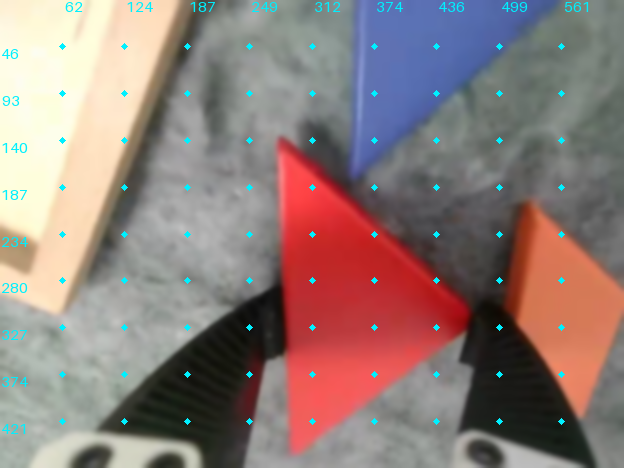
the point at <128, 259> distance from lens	0.112 metres.
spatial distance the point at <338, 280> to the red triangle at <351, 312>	0.010 metres.
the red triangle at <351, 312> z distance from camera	0.106 metres.
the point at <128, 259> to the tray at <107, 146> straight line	0.036 metres.
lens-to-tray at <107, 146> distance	0.086 metres.
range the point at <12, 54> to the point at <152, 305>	0.066 metres.
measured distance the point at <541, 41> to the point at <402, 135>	0.030 metres.
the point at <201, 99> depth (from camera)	0.089 metres.
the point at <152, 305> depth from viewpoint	0.120 metres.
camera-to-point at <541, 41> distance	0.080 metres.
